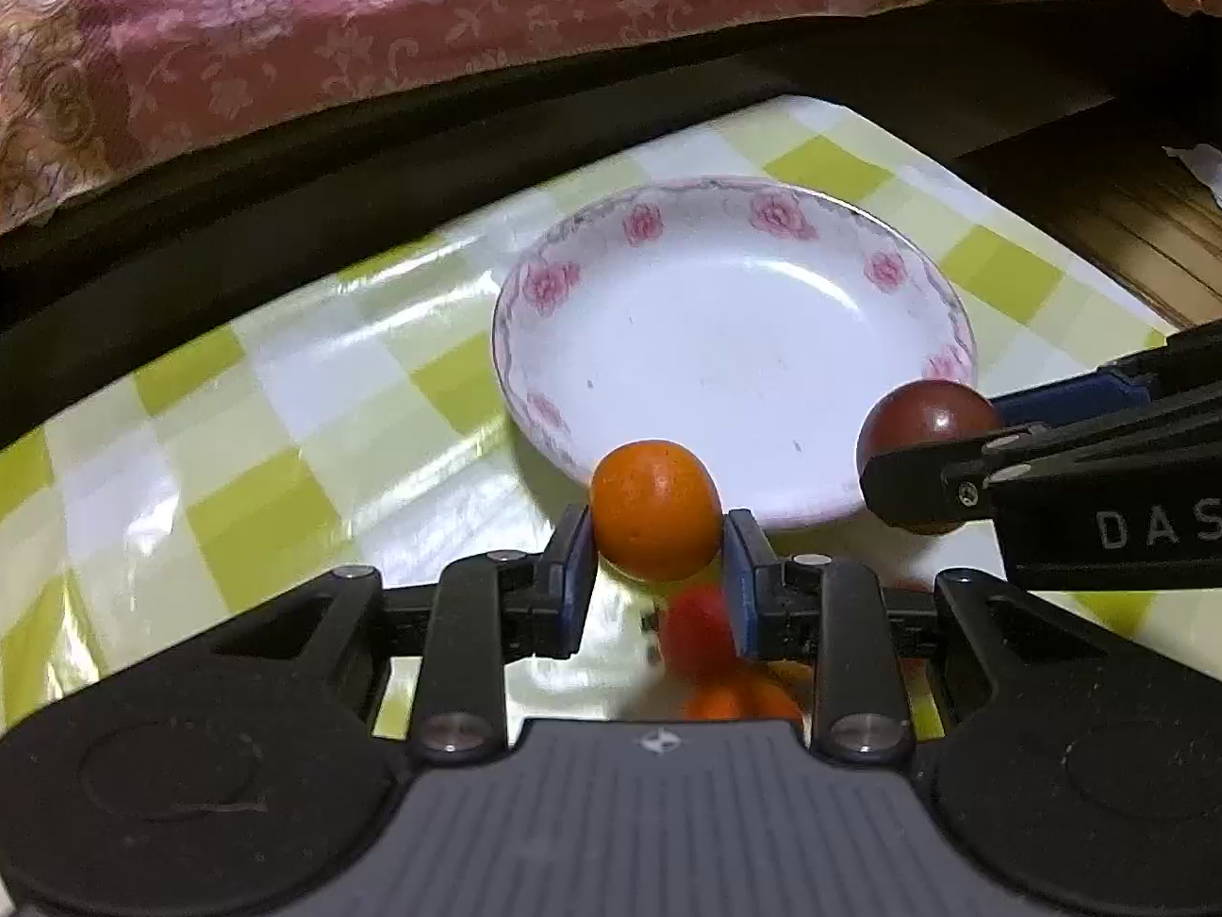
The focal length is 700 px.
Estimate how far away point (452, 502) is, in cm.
24.1
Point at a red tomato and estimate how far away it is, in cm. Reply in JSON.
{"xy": [698, 647], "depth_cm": 18.4}
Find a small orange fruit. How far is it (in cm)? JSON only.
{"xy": [655, 511], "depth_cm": 14.1}
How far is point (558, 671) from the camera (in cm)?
20.0
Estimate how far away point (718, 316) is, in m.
0.298
